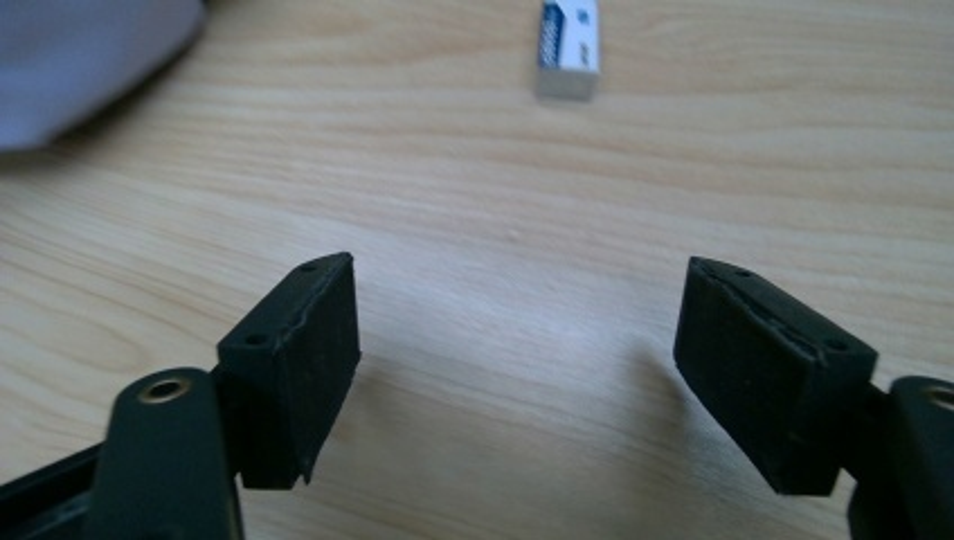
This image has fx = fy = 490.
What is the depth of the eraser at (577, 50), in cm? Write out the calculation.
Real size ~ 1.8 cm
Edges: (538, 50), (599, 50)
Apparent size = 599 - 538 = 61 px
Depth = focal length * real size / apparent size = 490 * 1.8 / 61 = 14.5 cm
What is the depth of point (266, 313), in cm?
7.0
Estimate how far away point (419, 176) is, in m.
0.136
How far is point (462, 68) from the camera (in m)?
0.158
